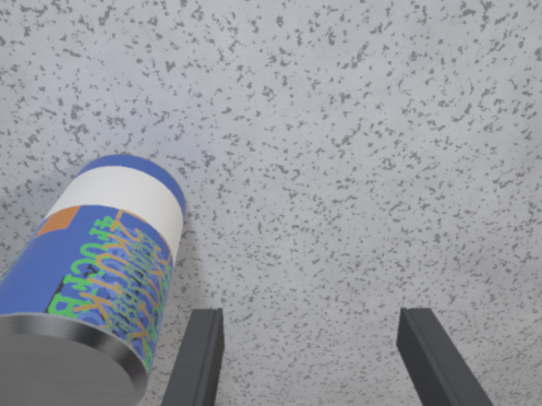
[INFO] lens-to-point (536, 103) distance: 8.6 in
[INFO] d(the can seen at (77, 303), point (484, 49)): 8.7 in
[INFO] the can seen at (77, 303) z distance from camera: 5.0 in
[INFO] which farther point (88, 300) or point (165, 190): point (165, 190)
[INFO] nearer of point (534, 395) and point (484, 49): point (484, 49)
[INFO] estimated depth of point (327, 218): 9.9 in
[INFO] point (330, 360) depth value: 13.3 in
